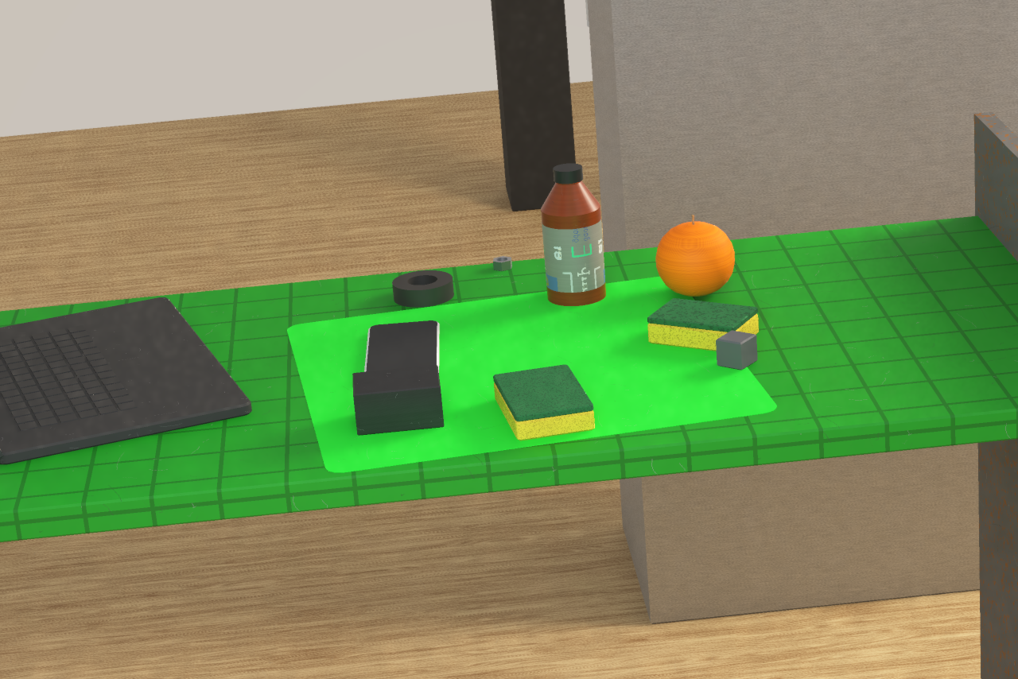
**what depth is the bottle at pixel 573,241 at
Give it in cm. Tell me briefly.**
Depth: 252 cm.

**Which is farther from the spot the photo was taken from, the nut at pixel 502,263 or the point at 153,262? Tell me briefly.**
The point at 153,262, I'd say.

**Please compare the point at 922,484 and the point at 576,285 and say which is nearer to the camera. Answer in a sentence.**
The point at 576,285 is closest.

